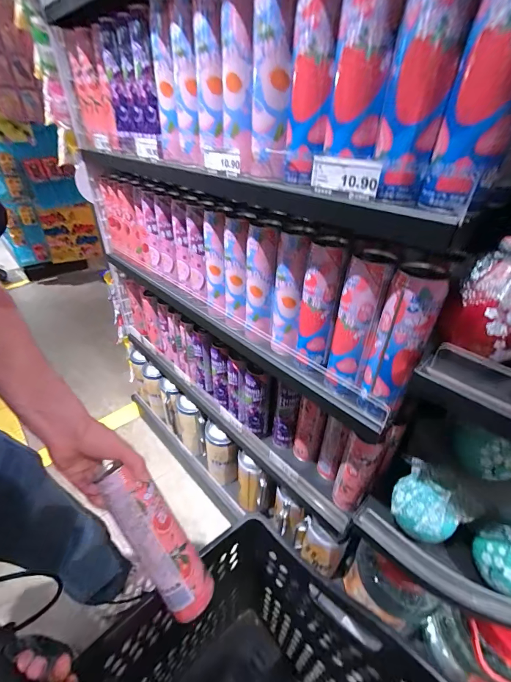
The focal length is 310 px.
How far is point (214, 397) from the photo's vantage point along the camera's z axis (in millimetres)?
914

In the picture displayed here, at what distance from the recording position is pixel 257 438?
81.2cm

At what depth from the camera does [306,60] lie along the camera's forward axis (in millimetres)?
357

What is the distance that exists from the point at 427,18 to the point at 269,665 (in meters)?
1.195

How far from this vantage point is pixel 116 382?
1.820 meters

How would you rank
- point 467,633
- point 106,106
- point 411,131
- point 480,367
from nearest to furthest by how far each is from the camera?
1. point 411,131
2. point 480,367
3. point 467,633
4. point 106,106

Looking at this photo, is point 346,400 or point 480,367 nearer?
point 480,367

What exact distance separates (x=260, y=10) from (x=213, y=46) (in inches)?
4.29

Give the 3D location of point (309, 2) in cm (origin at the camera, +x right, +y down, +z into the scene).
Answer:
(5.8, -36.1, 32.7)

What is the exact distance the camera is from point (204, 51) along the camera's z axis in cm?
45.9

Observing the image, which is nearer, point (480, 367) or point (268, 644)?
point (480, 367)

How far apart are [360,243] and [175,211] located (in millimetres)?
439

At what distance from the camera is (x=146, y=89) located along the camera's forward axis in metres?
0.615

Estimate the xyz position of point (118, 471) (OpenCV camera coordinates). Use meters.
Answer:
(-0.179, 0.169, 0.399)

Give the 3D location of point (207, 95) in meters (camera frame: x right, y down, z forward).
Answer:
(-0.078, -0.397, 0.495)

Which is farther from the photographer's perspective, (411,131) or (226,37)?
(226,37)

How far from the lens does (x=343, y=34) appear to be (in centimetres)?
30.8

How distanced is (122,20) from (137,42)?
0.065 metres

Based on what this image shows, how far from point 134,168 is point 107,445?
66.4 cm

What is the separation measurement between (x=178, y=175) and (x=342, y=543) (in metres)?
0.859

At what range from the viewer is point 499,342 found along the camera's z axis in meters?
0.334

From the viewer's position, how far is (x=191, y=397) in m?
1.008

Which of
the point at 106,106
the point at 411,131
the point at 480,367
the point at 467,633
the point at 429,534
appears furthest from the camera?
the point at 106,106
